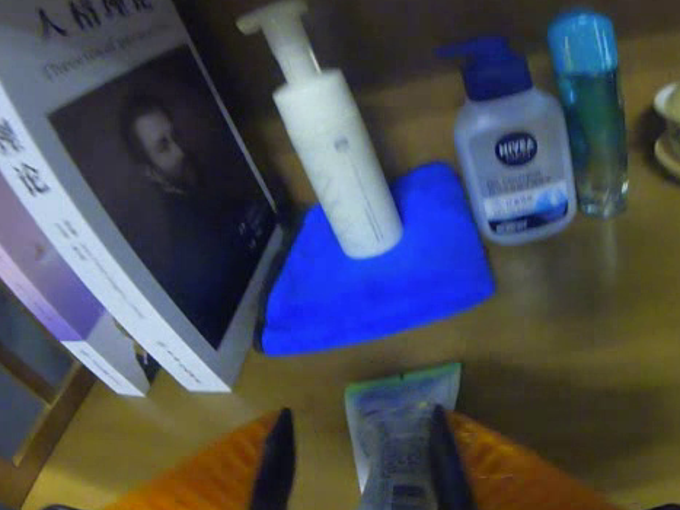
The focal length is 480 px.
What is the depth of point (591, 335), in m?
0.207
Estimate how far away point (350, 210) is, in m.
0.275
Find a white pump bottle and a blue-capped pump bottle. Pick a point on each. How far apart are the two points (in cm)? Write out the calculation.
White pump bottle: pixel (331, 146), depth ~ 25.4 cm
Blue-capped pump bottle: pixel (510, 152), depth ~ 23.7 cm
Offset in the image plane ~ 9.4 cm
Depth offset = 25.4 - 23.7 = 1.7 cm
Distance = sqrt(offset in the image plane**2 + depth offset**2) = sqrt(9.4**2 + 1.7**2) = 9.6 cm
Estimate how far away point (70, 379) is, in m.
0.272
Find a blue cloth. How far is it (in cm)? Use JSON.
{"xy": [383, 276], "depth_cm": 26.1}
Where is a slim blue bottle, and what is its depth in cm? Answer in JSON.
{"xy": [590, 110], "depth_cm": 22.6}
